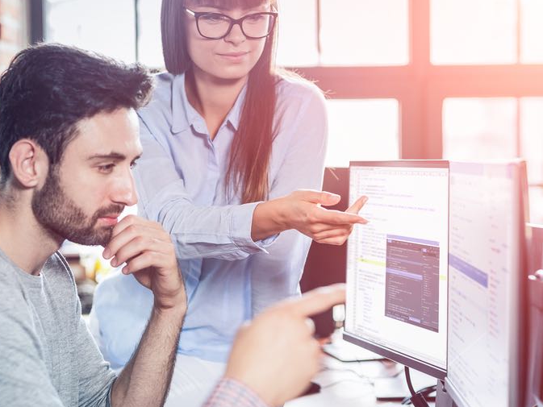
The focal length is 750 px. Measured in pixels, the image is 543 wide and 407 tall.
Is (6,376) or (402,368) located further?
(402,368)

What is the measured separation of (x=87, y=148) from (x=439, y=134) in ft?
7.10

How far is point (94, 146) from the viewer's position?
4.28 ft

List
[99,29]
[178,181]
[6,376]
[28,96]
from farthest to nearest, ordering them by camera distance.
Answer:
[99,29]
[178,181]
[28,96]
[6,376]

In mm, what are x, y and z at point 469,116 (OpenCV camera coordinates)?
(843, -371, 3236)

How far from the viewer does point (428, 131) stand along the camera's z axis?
318 cm

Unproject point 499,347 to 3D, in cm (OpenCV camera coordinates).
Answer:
(30, 19, 99)

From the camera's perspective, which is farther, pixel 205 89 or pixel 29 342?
pixel 205 89

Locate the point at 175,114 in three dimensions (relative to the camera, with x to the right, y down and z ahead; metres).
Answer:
(-0.24, -0.22, 1.82)

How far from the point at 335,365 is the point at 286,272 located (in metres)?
0.38

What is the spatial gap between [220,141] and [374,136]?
149 centimetres

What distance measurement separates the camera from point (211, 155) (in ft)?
6.02

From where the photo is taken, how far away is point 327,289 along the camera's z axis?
0.95 metres

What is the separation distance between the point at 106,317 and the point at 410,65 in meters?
1.91

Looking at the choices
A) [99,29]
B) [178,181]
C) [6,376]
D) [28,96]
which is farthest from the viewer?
[99,29]

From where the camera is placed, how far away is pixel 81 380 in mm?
1450

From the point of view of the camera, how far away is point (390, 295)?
1.46 meters

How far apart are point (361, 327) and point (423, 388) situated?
0.23 meters

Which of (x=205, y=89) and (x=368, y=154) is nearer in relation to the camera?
(x=205, y=89)

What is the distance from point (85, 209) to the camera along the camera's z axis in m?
1.30

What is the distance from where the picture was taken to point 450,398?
1.46m

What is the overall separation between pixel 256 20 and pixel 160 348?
0.78 metres

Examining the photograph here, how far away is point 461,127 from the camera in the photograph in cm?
323
